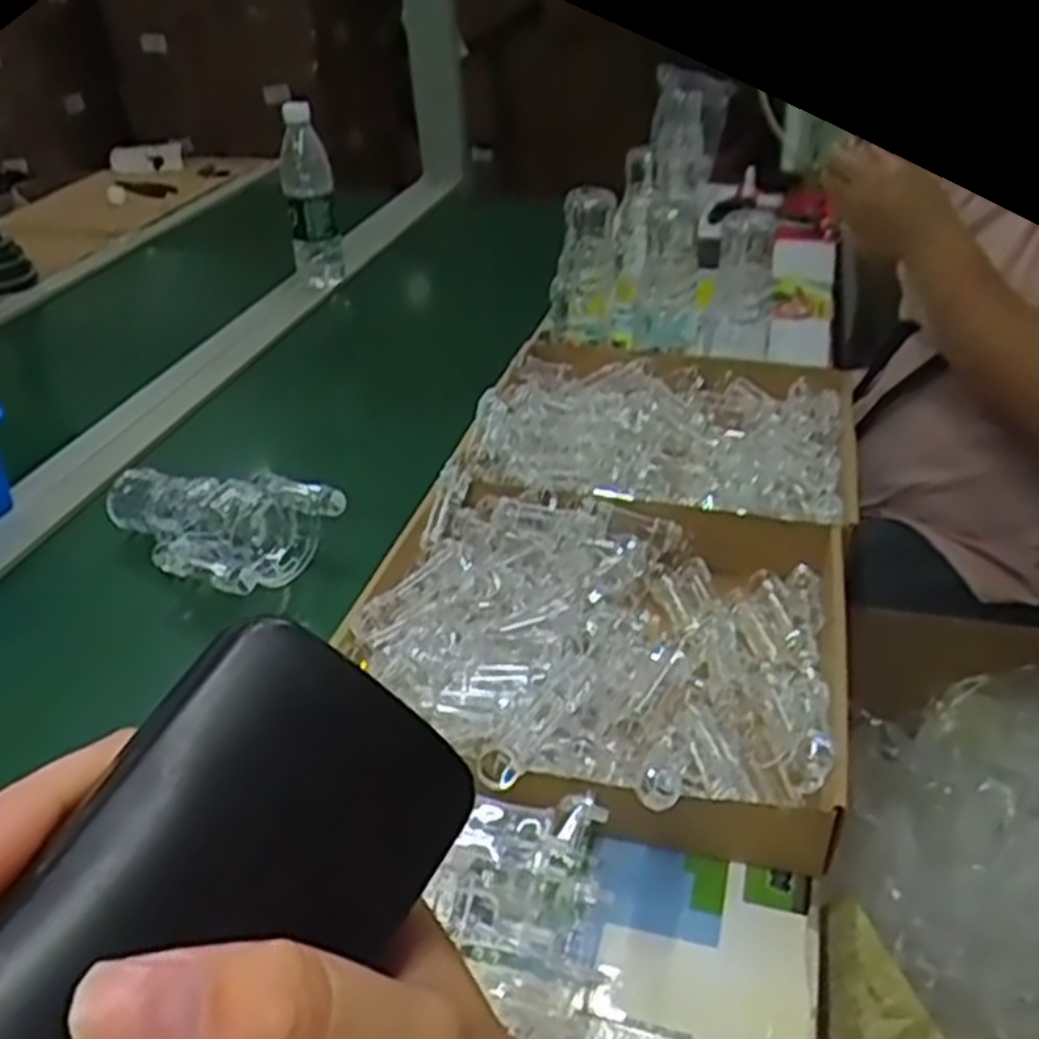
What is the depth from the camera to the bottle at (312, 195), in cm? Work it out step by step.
Edge pixels: (292, 100), (326, 289)
Real size across the line of sight ≈ 26.6 cm
Size in pixels = √((326 − 292)² + (289 − 100)²) = 192 px
Focal length ≈ 970 px
Distance = focal length × real size / size in pixels = 970 × 26.6 / 192 = 134.4 cm
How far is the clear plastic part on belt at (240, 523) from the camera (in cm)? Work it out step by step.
Edge pixels: (105, 499), (345, 508)
Real size across the line of sight ≈ 19.8 cm
Size in pixels = √((345 − 105)² + (508 − 499)²) = 240 px
Distance = focal length × real size / size in pixels = 970 × 19.8 / 240 = 80.0 cm
